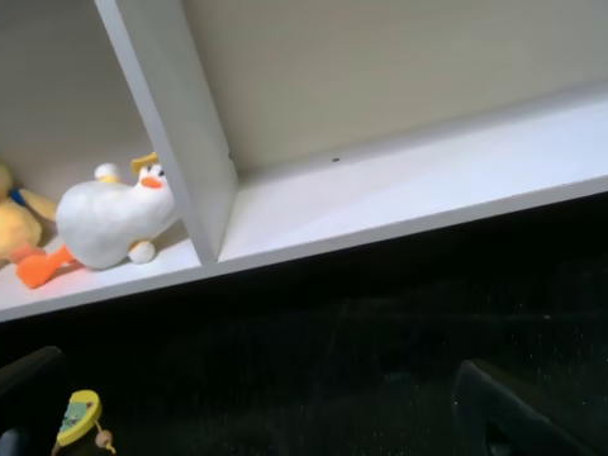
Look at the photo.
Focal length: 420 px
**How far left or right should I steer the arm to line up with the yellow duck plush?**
Left by 27.9 centimeters

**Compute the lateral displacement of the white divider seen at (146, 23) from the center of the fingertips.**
Left by 8.7 centimeters

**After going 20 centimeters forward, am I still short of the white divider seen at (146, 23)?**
Yes

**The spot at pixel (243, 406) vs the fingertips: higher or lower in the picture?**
Lower

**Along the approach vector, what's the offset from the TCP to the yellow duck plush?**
30.2 centimeters

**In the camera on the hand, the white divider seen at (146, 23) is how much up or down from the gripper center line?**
Up by 6.6 centimeters

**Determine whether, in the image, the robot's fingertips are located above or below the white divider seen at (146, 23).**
Below

